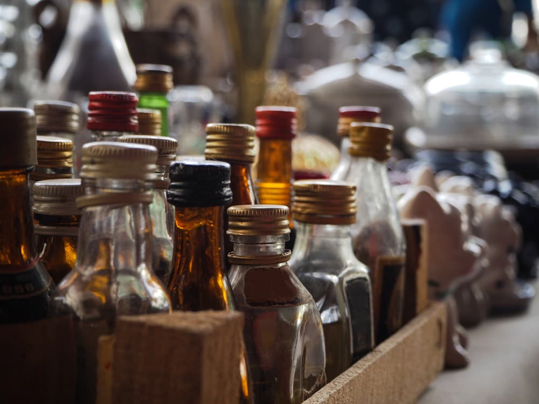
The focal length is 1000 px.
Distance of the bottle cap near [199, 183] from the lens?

Approximately 30.7 cm.

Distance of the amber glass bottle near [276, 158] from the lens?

Approximately 43.4 cm.

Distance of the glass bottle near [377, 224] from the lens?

Approximately 44.3 cm.

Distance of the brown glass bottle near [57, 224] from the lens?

Approximately 33.7 cm.

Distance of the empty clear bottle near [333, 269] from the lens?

Approximately 38.3 cm.

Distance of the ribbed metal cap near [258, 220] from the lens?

Approximately 31.9 cm.

